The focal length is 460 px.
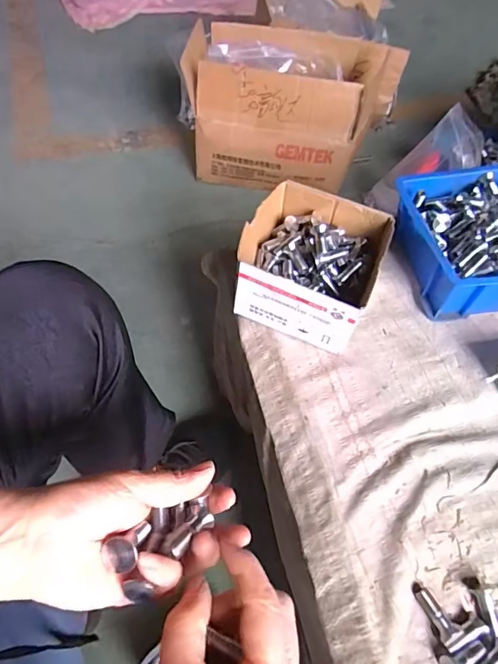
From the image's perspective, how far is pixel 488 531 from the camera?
1.319 ft

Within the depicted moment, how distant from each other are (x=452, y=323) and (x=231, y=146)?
697 mm

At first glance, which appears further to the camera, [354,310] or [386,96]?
[386,96]

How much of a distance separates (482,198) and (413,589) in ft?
1.426

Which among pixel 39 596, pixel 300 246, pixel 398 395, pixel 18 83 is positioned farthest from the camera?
pixel 18 83

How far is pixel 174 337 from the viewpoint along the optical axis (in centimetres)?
85.0

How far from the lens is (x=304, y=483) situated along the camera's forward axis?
16.52 inches

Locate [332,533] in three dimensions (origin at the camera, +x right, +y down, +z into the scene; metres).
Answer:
(0.071, 0.171, 0.387)

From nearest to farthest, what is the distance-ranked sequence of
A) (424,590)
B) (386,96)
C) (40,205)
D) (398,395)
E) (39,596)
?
1. (39,596)
2. (424,590)
3. (398,395)
4. (40,205)
5. (386,96)

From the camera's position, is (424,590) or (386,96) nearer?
(424,590)

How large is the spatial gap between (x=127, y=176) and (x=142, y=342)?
488 millimetres

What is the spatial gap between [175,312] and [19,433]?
0.535m

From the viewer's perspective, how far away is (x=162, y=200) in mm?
1068

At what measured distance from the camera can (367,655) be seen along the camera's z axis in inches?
13.59

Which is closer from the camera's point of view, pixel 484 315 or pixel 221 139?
pixel 484 315

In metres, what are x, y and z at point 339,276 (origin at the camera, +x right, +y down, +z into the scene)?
(0.099, -0.061, 0.499)

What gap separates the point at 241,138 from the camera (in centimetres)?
101.1

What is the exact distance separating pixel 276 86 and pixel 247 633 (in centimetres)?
96.1

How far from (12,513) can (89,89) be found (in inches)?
58.21

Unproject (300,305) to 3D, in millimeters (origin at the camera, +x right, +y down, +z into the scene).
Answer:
(51, -26, 452)

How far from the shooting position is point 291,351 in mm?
491

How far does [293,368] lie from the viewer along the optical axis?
0.479m

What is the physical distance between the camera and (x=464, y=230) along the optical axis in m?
0.518
